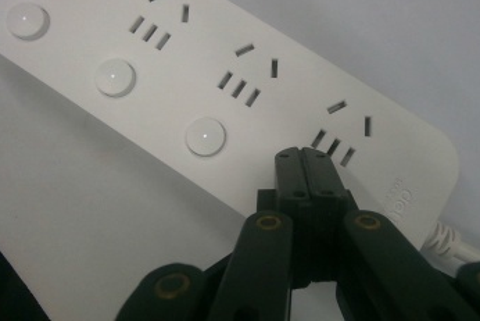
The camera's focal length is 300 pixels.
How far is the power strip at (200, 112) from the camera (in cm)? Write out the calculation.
True size ≈ 6.5 cm
Opposite edges: (169, 164), (257, 19)
Apparent size = √((257 - 169)² + (164 - 19)²) = 170 px
Distance from the camera = focal length · true size / apparent size = 300 · 6.5 / 170 = 11.5 cm
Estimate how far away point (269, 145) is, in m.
0.11
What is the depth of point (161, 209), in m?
0.14
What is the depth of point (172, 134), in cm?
11.3
